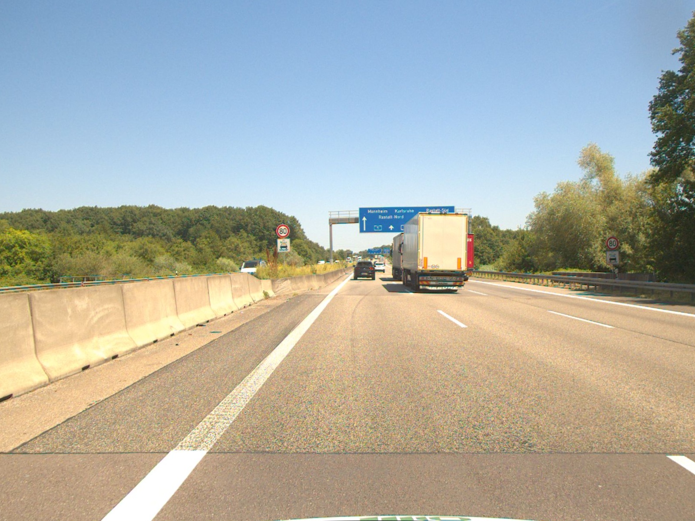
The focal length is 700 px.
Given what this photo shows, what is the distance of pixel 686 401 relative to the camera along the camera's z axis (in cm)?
785

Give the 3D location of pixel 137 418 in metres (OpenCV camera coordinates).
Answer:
(-2.09, 1.50, 7.10)

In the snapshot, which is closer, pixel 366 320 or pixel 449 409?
pixel 449 409

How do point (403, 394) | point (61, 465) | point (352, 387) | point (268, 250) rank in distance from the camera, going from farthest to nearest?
point (268, 250), point (352, 387), point (403, 394), point (61, 465)

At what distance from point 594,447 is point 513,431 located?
2.62ft

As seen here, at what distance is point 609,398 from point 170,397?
5.05m

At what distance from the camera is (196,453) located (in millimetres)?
5708

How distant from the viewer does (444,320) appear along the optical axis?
1925 centimetres

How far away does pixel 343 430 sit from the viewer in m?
6.50

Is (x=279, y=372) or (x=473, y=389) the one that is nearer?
(x=473, y=389)

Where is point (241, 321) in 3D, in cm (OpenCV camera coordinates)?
(-282, 155, 1885)

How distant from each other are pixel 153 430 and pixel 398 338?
8.40m

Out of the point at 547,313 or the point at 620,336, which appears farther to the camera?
the point at 547,313

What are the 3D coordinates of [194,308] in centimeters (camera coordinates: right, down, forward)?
(-383, 116, 1779)

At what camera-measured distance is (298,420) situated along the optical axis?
6.93m

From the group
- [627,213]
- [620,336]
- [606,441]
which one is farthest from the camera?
[627,213]

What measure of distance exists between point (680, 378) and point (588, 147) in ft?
215

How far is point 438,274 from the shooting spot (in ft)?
127

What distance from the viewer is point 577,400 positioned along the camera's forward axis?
25.7ft

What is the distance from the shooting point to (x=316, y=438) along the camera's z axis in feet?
20.6

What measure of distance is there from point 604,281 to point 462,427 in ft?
112

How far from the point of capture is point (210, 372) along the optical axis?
10.1m

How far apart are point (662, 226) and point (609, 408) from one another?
126 feet
